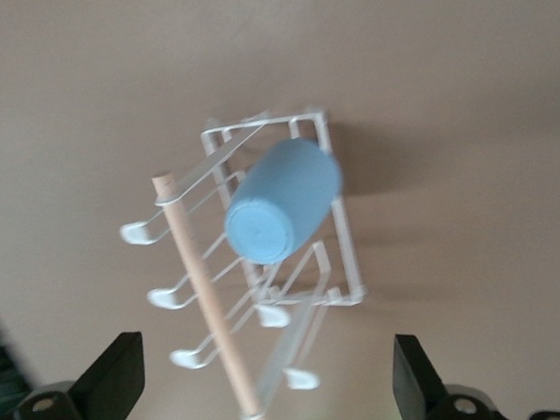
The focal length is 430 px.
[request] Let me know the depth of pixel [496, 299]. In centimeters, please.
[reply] The depth is 44.1cm.
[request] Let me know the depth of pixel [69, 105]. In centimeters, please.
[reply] The depth is 51.8cm.
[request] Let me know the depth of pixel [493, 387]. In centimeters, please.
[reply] The depth is 49.9cm.
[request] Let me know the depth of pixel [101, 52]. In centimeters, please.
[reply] The depth is 46.6cm.
